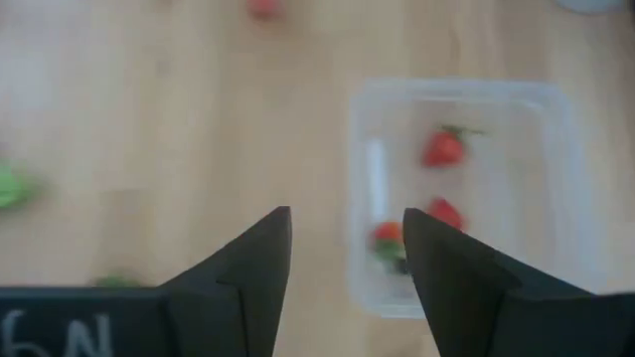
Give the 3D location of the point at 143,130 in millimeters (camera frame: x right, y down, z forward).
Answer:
(-162, -45, 302)

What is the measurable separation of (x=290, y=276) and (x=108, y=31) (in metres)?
0.300

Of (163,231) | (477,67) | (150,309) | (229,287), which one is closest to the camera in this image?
(150,309)

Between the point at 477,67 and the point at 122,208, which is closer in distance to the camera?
the point at 122,208

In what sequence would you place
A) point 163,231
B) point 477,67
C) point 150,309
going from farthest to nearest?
point 477,67 > point 163,231 > point 150,309

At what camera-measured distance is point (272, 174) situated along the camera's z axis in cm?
29.5

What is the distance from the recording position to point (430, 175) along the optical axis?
295 mm

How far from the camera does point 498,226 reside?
0.935 ft

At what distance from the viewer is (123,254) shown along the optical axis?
278 millimetres

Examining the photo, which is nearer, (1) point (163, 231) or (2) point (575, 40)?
(1) point (163, 231)

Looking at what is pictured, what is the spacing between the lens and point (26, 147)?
297 mm

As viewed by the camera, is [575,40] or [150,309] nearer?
[150,309]

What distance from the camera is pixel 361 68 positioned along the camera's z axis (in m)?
0.318

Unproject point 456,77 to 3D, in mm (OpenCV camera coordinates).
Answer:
(135, -98, 316)

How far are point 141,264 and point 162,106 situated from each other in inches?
5.75

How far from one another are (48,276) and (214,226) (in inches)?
5.71

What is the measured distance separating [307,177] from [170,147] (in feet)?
0.424

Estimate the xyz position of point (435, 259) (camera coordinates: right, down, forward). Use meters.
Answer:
(0.031, 0.022, 0.087)

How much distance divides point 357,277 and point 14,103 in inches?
14.11

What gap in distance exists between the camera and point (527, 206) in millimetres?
285

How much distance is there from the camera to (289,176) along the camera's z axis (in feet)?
0.966

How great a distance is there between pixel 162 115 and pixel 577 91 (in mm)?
400

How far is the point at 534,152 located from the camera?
0.947ft
